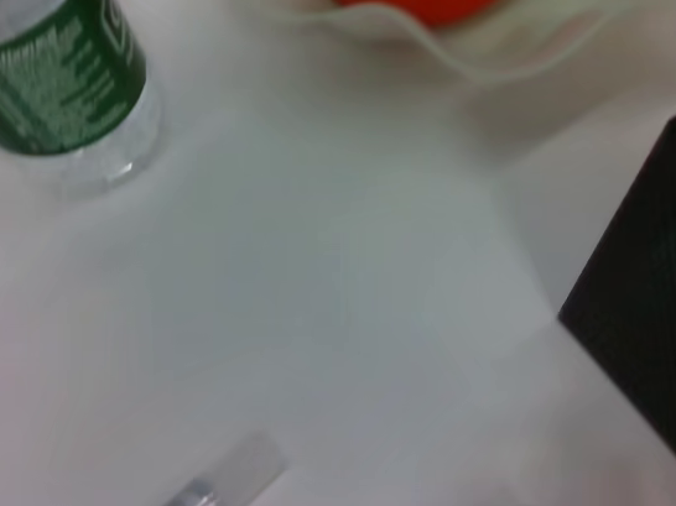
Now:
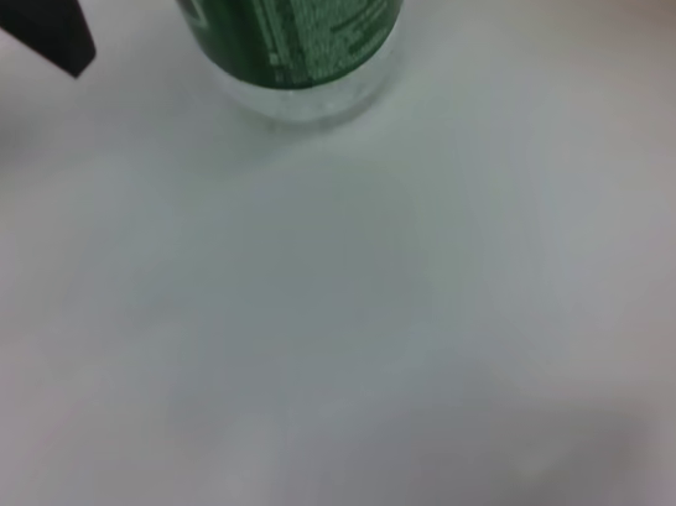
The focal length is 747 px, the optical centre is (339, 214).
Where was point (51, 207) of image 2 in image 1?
out of view
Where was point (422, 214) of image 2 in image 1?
[181, 252]
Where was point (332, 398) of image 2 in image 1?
[96, 410]
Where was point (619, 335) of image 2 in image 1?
[334, 333]
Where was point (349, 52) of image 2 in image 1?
[89, 121]
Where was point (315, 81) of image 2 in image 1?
[66, 146]
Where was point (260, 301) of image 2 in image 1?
[41, 336]
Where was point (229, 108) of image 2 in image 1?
[26, 181]
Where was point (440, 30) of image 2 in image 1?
[201, 106]
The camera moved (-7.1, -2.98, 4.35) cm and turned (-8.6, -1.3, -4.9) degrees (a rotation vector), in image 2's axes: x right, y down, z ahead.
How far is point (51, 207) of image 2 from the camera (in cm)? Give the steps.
In image 1: out of view, so can't triangulate
Depth ≈ 22.1 cm
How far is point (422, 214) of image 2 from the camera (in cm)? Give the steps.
In image 1: (181, 252)
Lens distortion: small
Without the rotation = (181, 252) rotated by (8.6, 1.3, 4.9) degrees = (200, 127)
Shift in x = 200 − 422 = -222 px
Pixels from centre = 200 − 339 = -139 px
Depth = (focal length × move right − pixels from centre × move ahead) ÷ shift = (747 × (-7.1) − (-139) × 4.35) ÷ (-222) = (-5303.7 − (-604.65)) ÷ (-222) = -4699.05 ÷ (-222) = 21.2 cm
